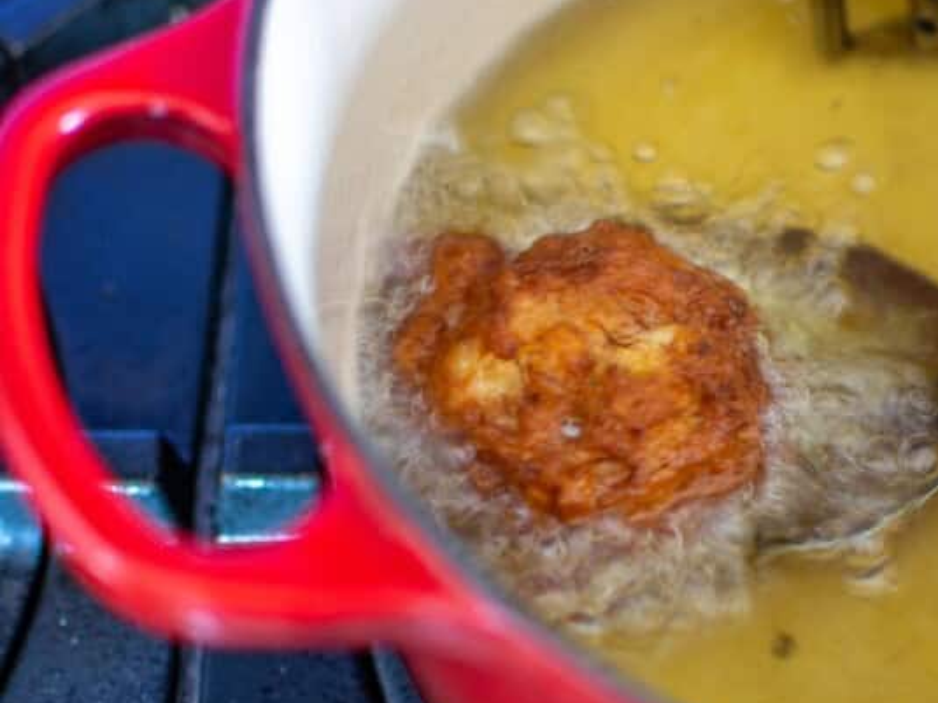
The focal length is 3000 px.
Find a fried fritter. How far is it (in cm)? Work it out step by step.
Position in the image: (591, 372)
Endpoints: (412, 314), (760, 428)
Size in pixels = sqrt((760 - 412)**2 + (428 - 314)**2) = 366 px
Physical size ~ 5.8 cm
Depth = focal length * physical size / size in pixels = 3000 * 5.8 / 366 = 47.5 cm
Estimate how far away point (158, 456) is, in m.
0.522
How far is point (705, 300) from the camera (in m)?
0.487
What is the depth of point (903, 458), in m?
0.491
